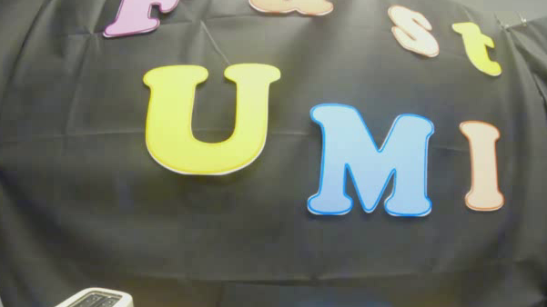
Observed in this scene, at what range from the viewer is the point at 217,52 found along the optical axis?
30.26 inches

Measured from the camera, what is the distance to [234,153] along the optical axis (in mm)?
705

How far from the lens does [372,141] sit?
74.2cm

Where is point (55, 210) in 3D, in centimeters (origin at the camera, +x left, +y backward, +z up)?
(59.4, -62.3, -14.6)

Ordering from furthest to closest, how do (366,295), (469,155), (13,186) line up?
(469,155)
(13,186)
(366,295)

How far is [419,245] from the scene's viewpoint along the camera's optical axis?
70.9cm

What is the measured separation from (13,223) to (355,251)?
0.987 meters

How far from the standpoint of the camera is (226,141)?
0.715m

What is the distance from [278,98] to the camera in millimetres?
748

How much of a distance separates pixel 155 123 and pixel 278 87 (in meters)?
0.332

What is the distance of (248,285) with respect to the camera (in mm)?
549

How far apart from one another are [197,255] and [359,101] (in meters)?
0.627

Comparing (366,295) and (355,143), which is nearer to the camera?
(366,295)

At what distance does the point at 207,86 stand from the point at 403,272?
0.791 m

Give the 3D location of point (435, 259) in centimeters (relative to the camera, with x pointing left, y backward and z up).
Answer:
(-48.9, -70.9, -31.7)

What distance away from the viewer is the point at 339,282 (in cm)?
68.5

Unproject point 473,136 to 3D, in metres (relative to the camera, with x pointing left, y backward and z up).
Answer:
(-0.626, -0.760, 0.100)

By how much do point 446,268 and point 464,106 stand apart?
1.873 feet

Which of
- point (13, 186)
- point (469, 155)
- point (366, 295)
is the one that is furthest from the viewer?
point (469, 155)

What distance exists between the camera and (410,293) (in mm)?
692

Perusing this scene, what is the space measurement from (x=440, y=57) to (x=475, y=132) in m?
0.291
